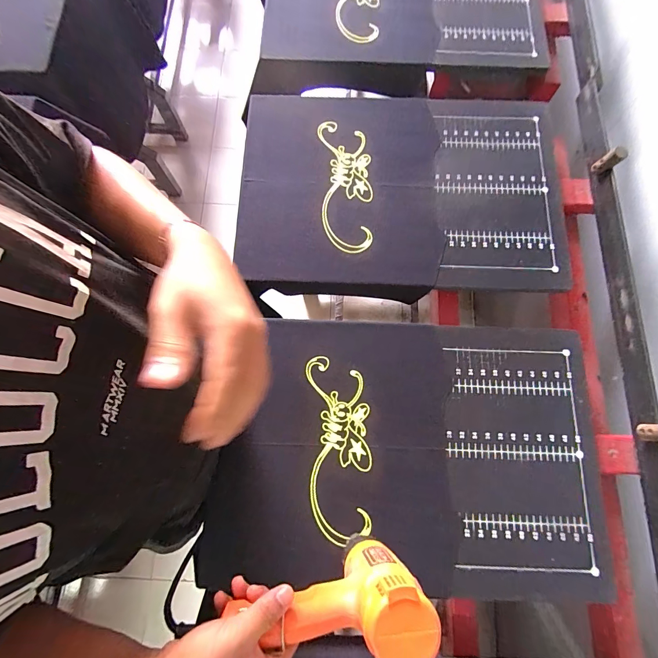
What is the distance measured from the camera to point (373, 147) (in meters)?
0.679

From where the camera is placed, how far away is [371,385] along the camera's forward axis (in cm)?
55.9

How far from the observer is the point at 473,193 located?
2.164ft

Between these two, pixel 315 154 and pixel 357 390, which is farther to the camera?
pixel 315 154

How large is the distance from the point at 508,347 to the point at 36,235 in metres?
0.612

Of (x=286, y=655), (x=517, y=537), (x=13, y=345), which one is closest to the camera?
(x=13, y=345)

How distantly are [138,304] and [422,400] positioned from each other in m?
0.426

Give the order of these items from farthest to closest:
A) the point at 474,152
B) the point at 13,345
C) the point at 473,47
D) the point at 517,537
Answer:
the point at 473,47
the point at 474,152
the point at 517,537
the point at 13,345

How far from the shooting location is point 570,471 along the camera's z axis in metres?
0.529

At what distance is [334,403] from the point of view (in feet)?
1.820

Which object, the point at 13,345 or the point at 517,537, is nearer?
the point at 13,345

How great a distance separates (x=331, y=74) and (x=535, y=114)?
0.441m

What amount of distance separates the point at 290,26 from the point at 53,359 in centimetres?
105.2

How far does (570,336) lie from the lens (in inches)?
22.79

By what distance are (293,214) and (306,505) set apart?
1.660 feet

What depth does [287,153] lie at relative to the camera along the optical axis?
698mm

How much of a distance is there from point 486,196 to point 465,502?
0.541m

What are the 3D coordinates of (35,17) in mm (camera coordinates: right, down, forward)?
(-688, -731, 806)

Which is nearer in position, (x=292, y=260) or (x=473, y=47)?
(x=292, y=260)

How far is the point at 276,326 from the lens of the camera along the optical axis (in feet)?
1.890

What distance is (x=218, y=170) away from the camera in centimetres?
188.7

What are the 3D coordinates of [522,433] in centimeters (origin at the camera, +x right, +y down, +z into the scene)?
(30.6, 16.6, 54.4)

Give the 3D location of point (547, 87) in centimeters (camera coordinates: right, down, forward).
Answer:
(52.0, -57.5, 81.8)
